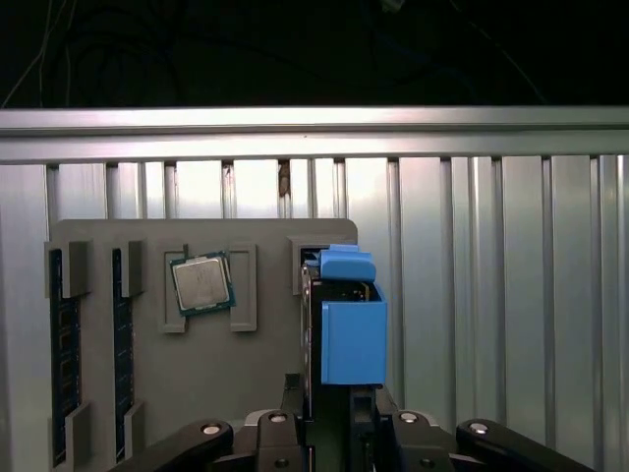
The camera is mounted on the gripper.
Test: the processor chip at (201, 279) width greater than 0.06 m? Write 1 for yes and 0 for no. 0
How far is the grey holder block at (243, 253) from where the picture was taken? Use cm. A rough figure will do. Somewhere near 27 cm.
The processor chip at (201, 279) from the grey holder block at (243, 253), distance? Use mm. Around 32 mm, point to point.
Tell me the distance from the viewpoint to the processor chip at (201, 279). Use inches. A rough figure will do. It's about 10 in away.
